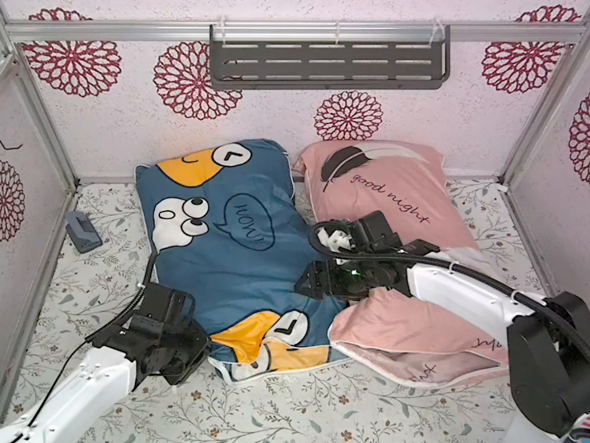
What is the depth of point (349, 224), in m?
0.763
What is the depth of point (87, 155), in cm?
121.7
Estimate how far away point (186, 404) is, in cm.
86.8
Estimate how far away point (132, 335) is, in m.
0.626
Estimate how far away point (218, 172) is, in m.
1.116
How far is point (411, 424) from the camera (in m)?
0.844
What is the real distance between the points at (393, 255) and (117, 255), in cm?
68.0
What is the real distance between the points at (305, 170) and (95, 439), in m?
0.749
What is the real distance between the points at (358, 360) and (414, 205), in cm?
34.7
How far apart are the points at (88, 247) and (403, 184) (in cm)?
74.4
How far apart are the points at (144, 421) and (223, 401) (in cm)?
14.8
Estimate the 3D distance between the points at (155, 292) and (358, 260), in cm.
34.1
